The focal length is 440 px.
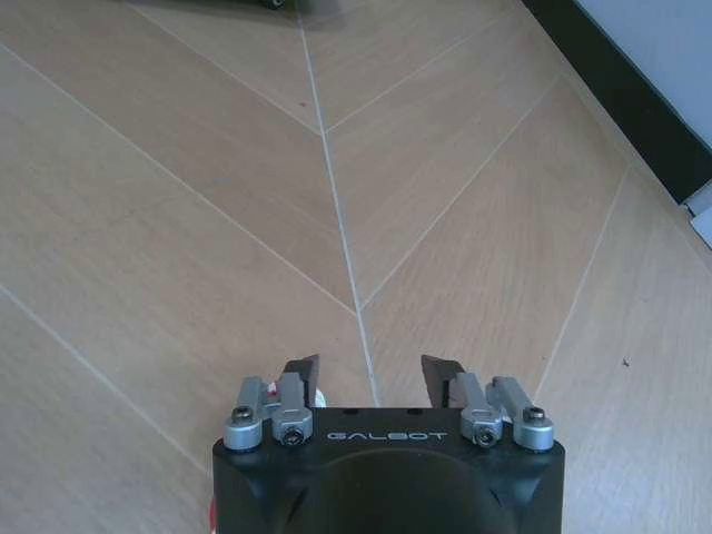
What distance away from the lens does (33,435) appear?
0.23 m

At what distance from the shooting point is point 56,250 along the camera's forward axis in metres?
0.29

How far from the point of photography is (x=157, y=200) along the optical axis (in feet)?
1.09

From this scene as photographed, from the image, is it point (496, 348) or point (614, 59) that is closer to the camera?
point (496, 348)

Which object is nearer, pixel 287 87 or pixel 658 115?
pixel 287 87

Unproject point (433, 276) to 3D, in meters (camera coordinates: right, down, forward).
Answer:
(0.069, 0.005, 0.362)

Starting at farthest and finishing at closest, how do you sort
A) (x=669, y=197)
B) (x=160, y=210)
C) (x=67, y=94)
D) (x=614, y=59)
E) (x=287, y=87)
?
1. (x=614, y=59)
2. (x=669, y=197)
3. (x=287, y=87)
4. (x=67, y=94)
5. (x=160, y=210)

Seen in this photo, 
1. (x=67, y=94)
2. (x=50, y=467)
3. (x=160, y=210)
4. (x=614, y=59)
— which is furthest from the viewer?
(x=614, y=59)

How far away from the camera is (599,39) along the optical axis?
626 mm

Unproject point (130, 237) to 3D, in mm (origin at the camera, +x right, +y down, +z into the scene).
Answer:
(-157, -24, 310)

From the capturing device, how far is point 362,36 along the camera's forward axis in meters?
0.55

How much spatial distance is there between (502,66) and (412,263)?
1.342 ft

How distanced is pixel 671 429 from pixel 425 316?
21.3cm

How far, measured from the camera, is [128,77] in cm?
39.9

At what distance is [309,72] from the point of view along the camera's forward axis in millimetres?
479

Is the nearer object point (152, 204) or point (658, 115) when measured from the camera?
point (152, 204)

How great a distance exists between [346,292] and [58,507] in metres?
0.21

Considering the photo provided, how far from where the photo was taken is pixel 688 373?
1.230ft

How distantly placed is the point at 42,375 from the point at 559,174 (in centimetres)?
51.2

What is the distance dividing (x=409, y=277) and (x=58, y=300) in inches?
9.74

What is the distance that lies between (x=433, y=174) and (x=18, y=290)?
353 mm

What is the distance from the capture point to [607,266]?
427 millimetres

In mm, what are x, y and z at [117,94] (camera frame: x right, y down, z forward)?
(-208, -158, 385)
